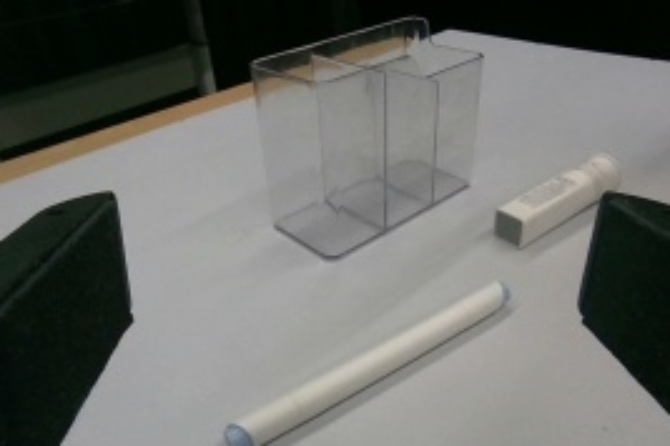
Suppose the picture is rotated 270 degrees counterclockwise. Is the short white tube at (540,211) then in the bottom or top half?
Bottom.
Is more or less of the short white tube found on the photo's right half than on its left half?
More.
